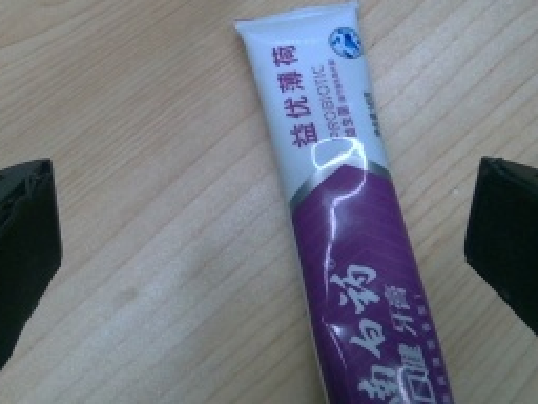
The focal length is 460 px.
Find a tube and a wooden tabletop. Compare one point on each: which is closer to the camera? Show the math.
Tube: pixel (339, 205), depth ≈ 13.6 cm
Wooden tabletop: pixel (28, 34), depth ≈ 19.9 cm
Depths: 13.6 < 19.9
Closer: tube
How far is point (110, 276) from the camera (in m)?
0.164
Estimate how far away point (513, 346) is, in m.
0.135
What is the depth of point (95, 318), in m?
0.161
